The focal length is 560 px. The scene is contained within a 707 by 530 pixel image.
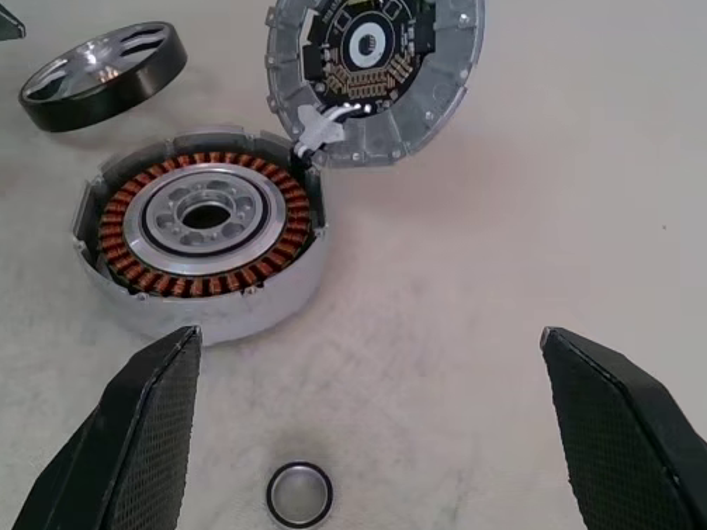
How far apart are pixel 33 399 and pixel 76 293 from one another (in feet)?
0.15

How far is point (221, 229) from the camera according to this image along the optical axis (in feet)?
0.65

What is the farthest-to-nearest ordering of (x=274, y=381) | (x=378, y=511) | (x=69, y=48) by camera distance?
(x=69, y=48) > (x=274, y=381) > (x=378, y=511)

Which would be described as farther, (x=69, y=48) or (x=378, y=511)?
(x=69, y=48)

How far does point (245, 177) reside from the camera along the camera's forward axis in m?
0.22

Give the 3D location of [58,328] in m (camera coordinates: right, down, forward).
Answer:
(-0.109, 0.023, 0.197)

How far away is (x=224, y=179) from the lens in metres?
0.21

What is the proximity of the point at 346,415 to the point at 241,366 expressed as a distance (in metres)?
0.04

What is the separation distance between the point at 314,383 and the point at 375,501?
0.04m

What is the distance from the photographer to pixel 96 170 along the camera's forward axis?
10.09 inches

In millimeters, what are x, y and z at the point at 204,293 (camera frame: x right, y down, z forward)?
(-50, 9, 184)

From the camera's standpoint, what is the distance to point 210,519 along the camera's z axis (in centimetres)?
15.8

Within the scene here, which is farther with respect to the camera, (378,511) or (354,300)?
(354,300)

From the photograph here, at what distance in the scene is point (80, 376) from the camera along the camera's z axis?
7.26 inches

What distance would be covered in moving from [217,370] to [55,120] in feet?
0.47

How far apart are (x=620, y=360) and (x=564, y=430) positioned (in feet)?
0.06

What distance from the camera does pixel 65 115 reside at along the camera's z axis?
238 mm

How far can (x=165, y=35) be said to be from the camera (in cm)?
26.5

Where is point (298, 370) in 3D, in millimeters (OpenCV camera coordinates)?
(-19, 37, 193)

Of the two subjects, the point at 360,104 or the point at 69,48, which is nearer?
the point at 360,104

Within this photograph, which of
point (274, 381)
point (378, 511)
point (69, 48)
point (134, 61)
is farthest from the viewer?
point (69, 48)

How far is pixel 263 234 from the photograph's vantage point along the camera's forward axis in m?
0.20

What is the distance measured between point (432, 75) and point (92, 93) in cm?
14.9
